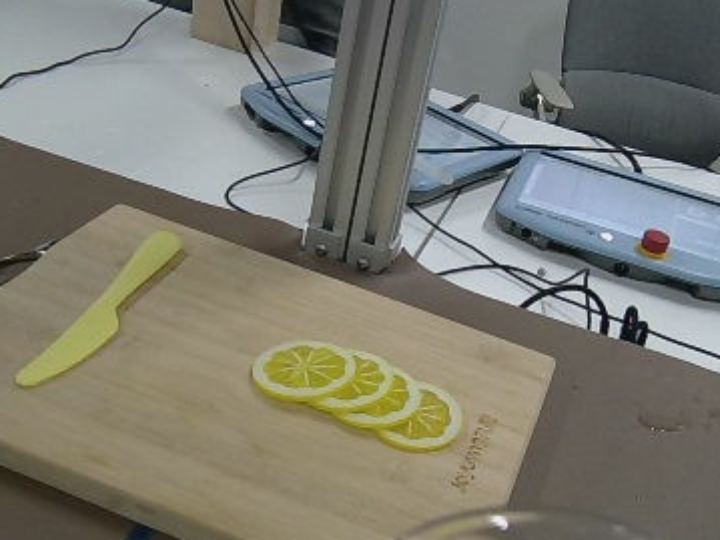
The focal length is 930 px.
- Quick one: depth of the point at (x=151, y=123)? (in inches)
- around 42.9 inches
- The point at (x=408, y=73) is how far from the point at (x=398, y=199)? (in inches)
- around 3.5 inches
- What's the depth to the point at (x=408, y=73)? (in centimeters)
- around 60.1 centimeters
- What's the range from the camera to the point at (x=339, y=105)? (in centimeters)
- around 62.7 centimeters
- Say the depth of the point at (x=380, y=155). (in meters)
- around 0.633 meters
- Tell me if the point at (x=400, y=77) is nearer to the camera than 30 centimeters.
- no
